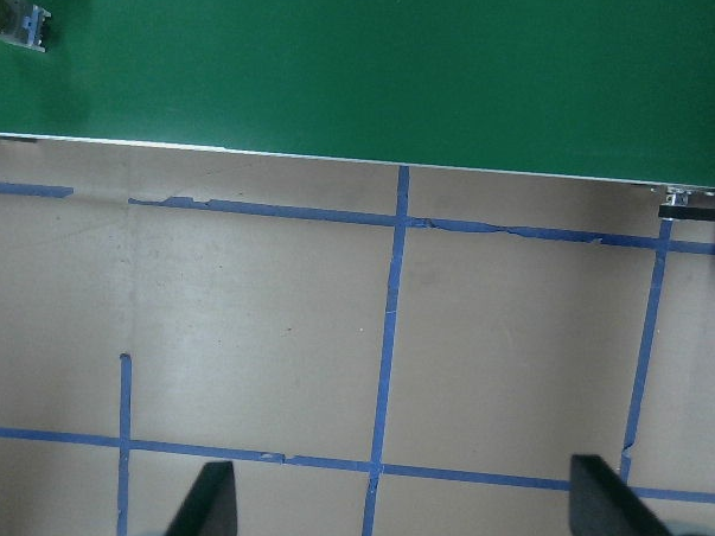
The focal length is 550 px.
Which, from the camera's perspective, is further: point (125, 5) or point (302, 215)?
point (302, 215)

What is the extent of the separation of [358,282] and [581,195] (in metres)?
0.215

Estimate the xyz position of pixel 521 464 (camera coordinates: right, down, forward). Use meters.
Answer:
(0.157, 0.189, 0.529)

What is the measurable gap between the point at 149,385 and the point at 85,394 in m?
0.064

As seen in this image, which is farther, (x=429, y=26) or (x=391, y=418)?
(x=391, y=418)

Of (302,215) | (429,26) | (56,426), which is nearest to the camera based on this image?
(429,26)

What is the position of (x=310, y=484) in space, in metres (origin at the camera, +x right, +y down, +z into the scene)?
(-0.046, 0.212, 0.539)

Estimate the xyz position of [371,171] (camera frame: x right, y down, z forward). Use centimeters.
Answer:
(1.3, -8.7, 49.6)

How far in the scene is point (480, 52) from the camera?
41.1 cm

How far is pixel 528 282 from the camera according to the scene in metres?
0.505

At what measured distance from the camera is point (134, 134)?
0.425 meters

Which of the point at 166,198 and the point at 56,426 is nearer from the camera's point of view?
the point at 166,198

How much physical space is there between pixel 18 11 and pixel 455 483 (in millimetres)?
537

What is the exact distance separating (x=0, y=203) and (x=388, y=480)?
0.449 m

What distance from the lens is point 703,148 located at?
414 millimetres

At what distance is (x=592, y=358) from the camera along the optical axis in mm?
513

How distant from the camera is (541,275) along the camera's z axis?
0.504 meters

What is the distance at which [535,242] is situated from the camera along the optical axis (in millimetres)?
500

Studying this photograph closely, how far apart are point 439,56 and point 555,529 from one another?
1.483 ft

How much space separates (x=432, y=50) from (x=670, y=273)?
296mm

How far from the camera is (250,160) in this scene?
0.497 m

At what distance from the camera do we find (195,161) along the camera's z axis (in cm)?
49.9

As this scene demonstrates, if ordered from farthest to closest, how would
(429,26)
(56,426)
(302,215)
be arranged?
(56,426), (302,215), (429,26)
